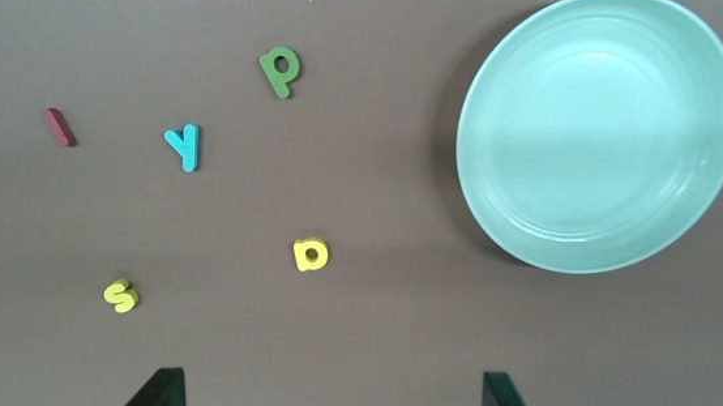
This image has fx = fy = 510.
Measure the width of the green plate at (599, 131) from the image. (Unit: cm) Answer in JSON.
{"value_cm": 19.7}
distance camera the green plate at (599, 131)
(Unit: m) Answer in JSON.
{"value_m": 0.367}
